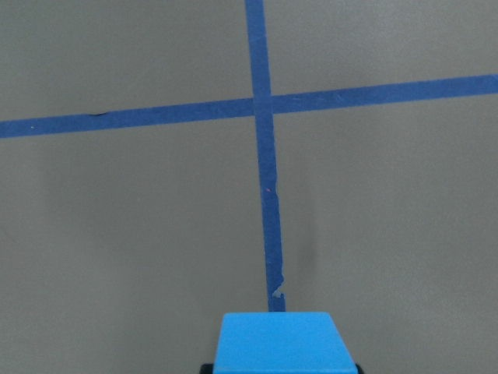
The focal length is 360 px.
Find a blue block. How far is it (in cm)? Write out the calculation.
Location: (285, 342)
Endpoints: (219, 343), (343, 343)
Size in the image = 343 - 219 = 124 px
Physical size ≈ 4.7 cm
Distance = focal length × physical size / size in the image = 360 × 4.7 / 124 = 13.6 cm
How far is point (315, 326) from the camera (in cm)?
14.8
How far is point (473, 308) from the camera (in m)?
0.20
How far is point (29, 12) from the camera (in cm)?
20.8
